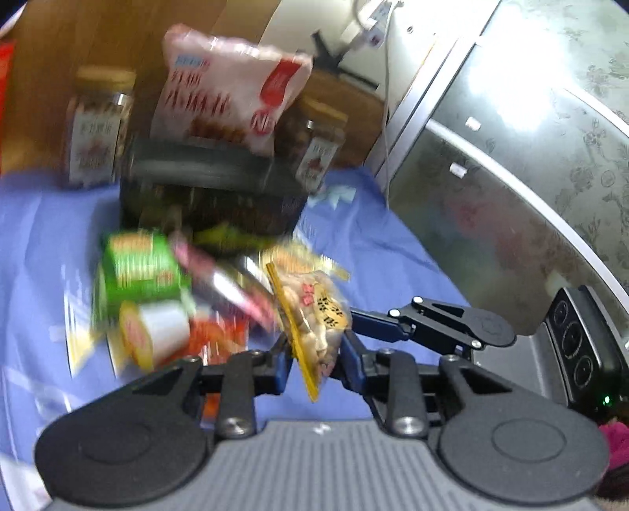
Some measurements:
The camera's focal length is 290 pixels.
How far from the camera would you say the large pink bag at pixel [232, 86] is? 13.2 inches or so.
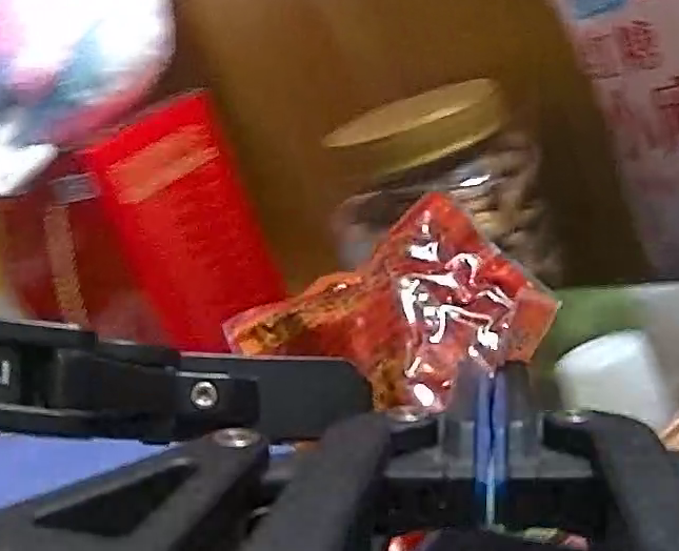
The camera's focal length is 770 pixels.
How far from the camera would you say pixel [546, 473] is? 3.6 inches or so.
